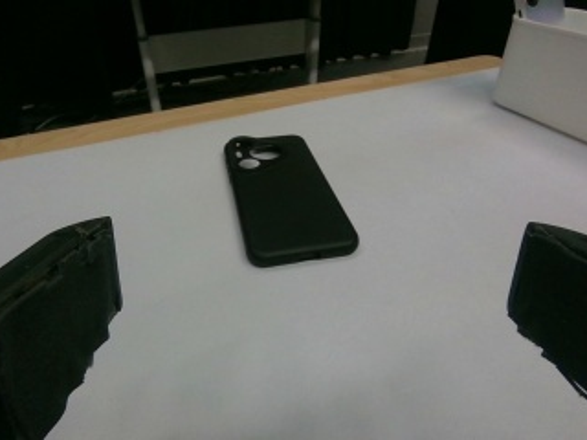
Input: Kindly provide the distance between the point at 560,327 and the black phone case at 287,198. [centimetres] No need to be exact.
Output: 24 cm.
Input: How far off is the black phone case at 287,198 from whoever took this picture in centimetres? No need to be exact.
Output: 31 cm.
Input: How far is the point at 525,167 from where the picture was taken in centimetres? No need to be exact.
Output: 37 cm.
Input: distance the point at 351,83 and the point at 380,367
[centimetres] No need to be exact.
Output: 46 cm.
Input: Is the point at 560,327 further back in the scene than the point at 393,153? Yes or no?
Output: No.
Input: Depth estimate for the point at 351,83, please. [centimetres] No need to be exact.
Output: 58 cm.
